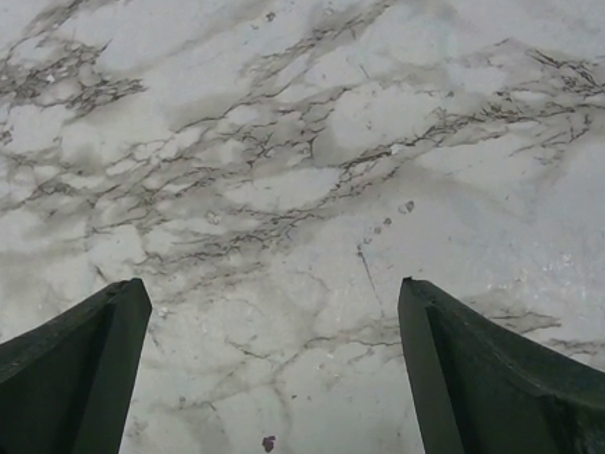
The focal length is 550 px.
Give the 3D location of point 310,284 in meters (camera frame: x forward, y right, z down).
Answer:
(0.324, 0.004, 0.034)

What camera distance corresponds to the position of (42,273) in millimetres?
384

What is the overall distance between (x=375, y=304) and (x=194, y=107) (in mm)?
184

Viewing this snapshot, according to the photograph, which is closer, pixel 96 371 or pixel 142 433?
pixel 96 371

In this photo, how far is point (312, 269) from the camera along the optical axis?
32.6 centimetres

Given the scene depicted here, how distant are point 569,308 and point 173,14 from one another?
328 millimetres

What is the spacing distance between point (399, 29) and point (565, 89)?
0.10 meters

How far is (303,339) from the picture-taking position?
318 mm

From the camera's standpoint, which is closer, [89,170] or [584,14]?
[584,14]

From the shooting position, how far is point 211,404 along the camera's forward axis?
0.33m

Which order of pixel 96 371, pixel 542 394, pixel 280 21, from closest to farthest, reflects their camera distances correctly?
pixel 542 394
pixel 96 371
pixel 280 21

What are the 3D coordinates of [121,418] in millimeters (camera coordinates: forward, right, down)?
(130, -43, 46)

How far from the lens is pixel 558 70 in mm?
310

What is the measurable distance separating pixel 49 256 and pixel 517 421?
0.38 meters

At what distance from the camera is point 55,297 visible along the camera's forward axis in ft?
1.23

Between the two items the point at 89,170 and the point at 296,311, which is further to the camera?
the point at 89,170

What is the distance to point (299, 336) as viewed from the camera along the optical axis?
320 mm

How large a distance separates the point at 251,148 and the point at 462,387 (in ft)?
0.91

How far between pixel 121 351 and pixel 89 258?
0.27 m

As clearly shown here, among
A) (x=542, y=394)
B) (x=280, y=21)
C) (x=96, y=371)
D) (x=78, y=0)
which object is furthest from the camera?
(x=78, y=0)

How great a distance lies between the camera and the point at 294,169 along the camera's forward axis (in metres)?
0.34

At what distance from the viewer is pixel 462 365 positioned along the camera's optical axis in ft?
0.32

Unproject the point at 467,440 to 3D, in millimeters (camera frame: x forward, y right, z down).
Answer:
(95, 29, 37)
